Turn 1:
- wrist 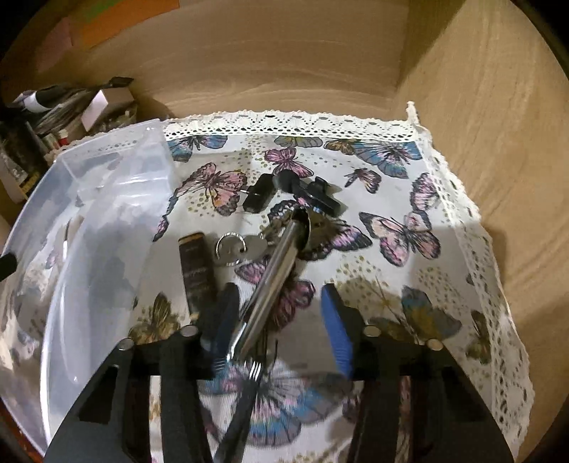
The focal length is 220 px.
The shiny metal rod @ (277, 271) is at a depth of 14.0cm.
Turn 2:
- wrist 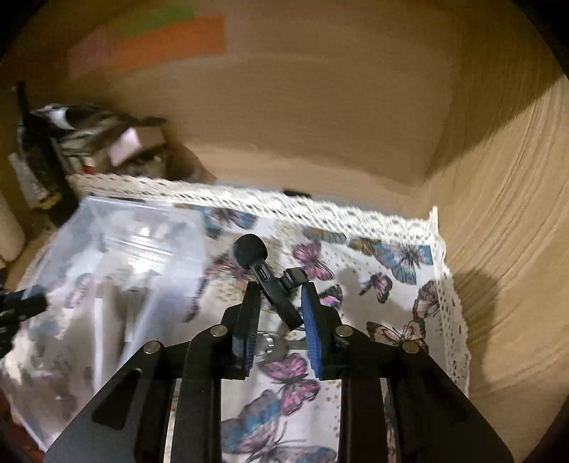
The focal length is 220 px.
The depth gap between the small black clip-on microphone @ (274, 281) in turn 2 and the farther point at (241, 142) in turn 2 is 18.6cm.
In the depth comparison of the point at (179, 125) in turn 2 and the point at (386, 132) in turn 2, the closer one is the point at (386, 132) in turn 2.
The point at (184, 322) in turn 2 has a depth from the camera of 18.2cm.
